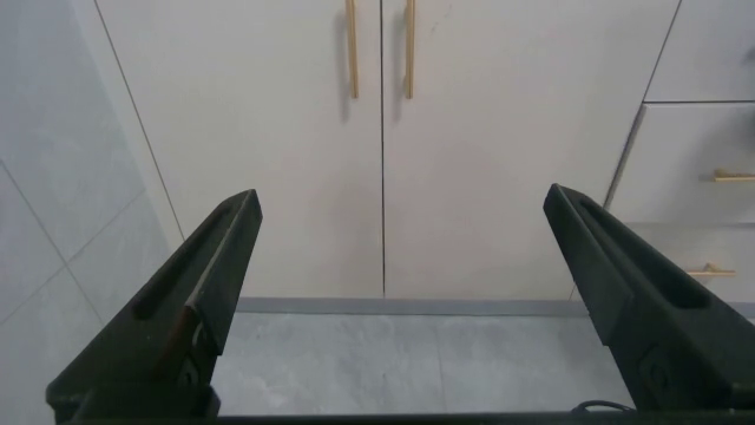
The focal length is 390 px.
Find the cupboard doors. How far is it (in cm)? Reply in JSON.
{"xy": [472, 142], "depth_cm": 64.8}
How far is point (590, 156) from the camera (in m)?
0.657
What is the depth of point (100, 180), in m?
0.612
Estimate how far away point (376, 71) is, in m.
0.584
